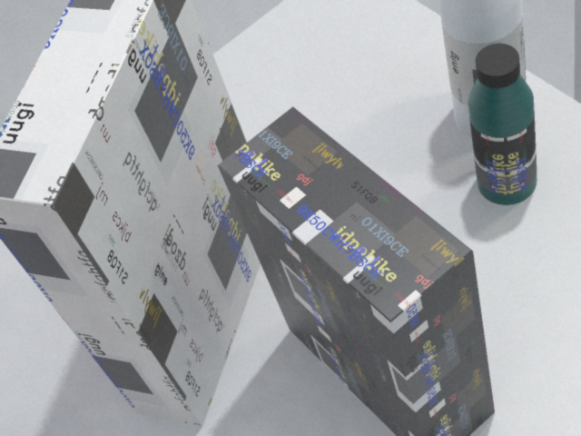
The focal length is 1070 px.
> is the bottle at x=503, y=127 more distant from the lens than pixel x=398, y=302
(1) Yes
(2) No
1
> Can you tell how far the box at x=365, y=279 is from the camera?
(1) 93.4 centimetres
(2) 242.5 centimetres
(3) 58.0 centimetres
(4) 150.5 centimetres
3
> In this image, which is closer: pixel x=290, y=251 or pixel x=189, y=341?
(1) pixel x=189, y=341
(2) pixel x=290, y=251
2
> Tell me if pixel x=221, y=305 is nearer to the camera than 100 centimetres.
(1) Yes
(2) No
1
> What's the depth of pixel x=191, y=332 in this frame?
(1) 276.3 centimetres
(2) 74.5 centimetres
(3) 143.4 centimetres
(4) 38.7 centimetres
2
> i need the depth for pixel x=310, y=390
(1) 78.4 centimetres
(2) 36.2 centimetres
1
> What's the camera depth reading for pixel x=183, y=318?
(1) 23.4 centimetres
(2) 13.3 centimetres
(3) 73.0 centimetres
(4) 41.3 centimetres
3
